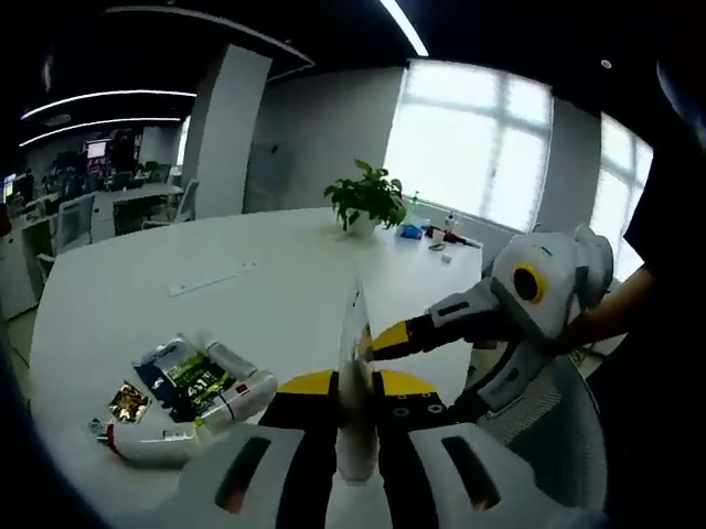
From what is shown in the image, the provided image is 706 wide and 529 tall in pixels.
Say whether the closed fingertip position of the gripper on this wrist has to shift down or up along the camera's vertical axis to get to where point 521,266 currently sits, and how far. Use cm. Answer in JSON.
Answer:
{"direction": "up", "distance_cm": 4.9}

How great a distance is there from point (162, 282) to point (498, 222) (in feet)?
8.537

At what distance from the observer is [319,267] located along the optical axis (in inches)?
27.74

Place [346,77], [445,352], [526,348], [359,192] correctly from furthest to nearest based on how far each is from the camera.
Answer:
1. [346,77]
2. [359,192]
3. [445,352]
4. [526,348]

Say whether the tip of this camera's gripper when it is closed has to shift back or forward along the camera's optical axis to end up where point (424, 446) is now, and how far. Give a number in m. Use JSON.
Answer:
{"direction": "back", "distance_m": 0.077}

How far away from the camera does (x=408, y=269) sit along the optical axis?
826 millimetres

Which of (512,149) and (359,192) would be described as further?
(512,149)

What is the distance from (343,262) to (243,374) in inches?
21.34

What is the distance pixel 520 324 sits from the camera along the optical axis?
0.136 meters

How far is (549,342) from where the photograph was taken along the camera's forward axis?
0.363 feet

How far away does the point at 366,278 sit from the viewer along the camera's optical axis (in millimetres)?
689

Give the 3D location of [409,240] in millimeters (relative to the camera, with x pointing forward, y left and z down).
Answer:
(1254, -287, -129)

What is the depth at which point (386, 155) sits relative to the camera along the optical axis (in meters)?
2.485

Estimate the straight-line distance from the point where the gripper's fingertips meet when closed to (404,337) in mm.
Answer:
65

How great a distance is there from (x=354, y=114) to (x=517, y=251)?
3.033 meters

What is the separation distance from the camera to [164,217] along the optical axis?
227.6cm

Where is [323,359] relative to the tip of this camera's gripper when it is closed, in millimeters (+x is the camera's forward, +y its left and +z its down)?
(236, 53, 107)

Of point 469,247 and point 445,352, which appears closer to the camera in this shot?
point 445,352

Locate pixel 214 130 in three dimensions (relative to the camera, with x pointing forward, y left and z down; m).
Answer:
(2.063, 1.705, -1.598)

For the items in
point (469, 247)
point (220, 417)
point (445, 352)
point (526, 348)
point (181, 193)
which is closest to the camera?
point (526, 348)

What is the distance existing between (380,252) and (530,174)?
6.818ft

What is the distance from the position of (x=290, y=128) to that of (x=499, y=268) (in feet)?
11.844

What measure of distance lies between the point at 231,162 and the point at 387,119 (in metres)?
2.020

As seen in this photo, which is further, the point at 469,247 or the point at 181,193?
the point at 181,193

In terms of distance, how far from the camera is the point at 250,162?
3.385 metres

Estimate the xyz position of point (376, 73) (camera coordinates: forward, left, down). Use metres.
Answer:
(2.225, -0.247, -2.429)

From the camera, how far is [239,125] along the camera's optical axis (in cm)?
231.4
